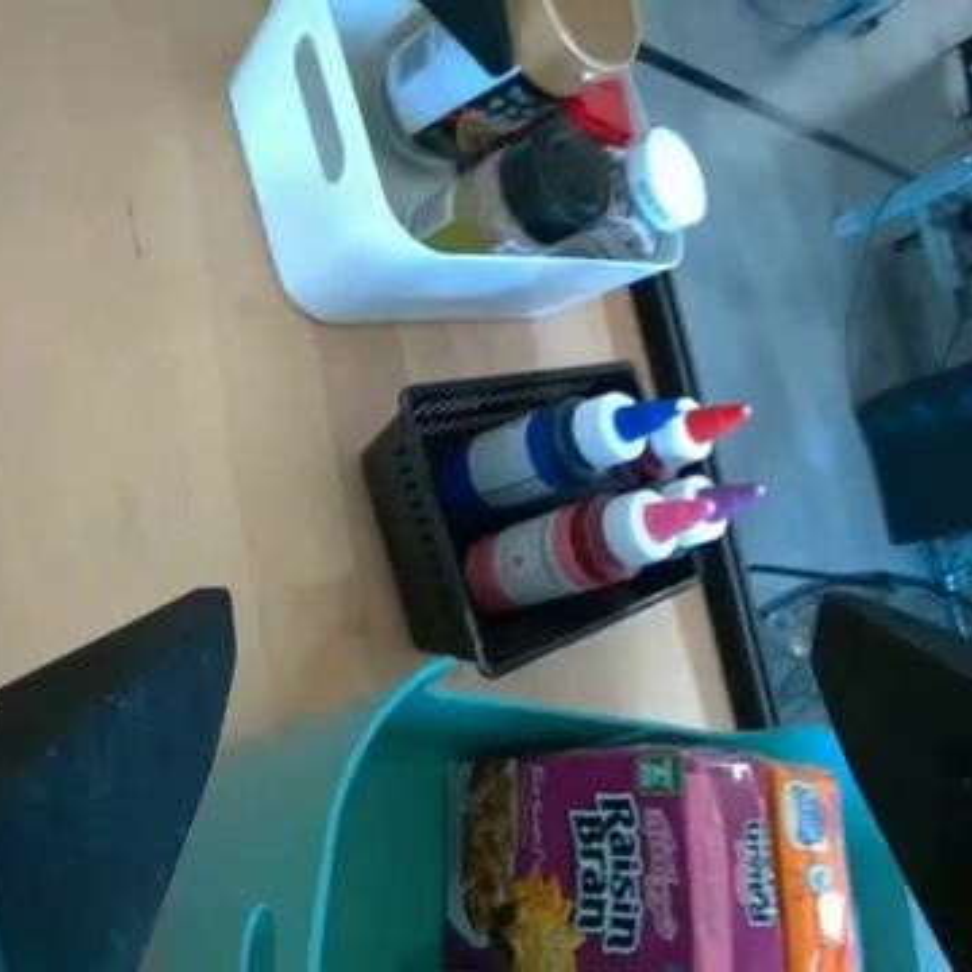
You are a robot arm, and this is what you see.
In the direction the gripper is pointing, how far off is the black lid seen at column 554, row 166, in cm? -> Approximately 25.5 centimetres.
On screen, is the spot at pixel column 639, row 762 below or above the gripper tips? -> In the image, the spot at pixel column 639, row 762 is below the gripper tips.
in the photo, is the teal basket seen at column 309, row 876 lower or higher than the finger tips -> The teal basket seen at column 309, row 876 is lower in the photo.
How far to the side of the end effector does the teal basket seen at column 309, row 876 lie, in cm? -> Best guess: 4.2 centimetres left.
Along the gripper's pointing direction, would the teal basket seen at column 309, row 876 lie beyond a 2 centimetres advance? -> Yep
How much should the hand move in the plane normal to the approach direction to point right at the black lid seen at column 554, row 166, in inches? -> Shift 1.1 inches right and 2.0 inches up.
